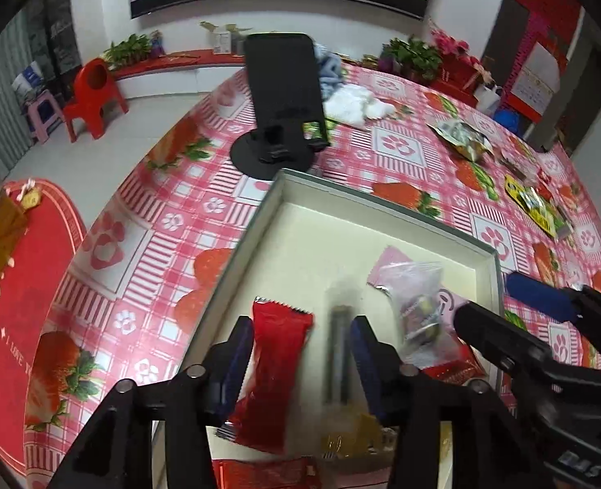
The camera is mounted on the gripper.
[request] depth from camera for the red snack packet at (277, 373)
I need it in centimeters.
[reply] 12.8 cm.
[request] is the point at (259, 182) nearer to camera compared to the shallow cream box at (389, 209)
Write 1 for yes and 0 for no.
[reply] 0
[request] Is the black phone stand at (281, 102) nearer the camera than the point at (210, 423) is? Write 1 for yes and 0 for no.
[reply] 0
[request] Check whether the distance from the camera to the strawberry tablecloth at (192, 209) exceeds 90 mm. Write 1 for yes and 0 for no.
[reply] 1
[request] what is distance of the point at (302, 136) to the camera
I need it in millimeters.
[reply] 205 mm.
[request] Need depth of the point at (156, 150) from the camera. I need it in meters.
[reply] 0.193 m.
